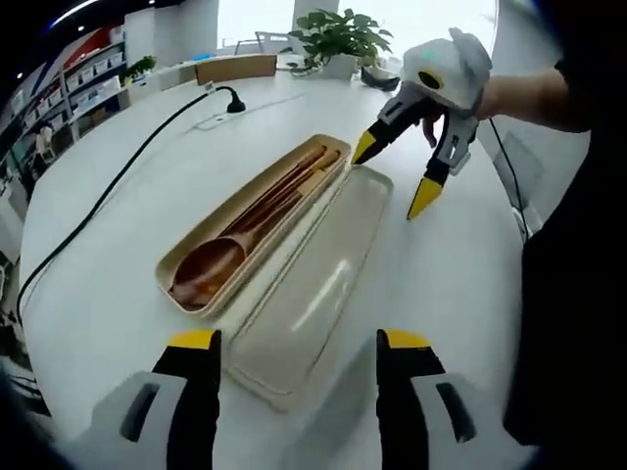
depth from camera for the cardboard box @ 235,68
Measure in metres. 0.522 m
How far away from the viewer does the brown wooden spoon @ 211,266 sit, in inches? 4.9 in
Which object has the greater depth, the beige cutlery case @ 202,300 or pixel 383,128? Pixel 383,128
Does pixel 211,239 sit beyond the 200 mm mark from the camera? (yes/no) No
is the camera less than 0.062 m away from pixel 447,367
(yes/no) No
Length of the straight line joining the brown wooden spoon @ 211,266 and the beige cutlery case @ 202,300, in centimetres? 2.3 cm
